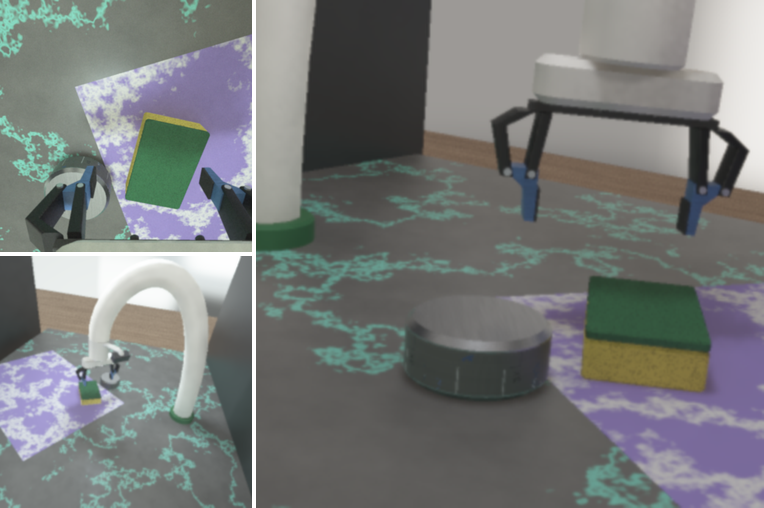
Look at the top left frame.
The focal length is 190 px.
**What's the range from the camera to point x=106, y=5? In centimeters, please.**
It's about 18.9cm away.

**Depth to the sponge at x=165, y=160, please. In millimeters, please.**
About 216mm from the camera.

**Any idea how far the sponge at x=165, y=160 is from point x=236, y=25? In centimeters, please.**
Roughly 16.2cm.

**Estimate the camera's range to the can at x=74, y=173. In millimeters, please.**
222mm or so.

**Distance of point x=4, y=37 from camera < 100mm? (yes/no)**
No

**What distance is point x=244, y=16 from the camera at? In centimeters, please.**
About 19.0cm from the camera.

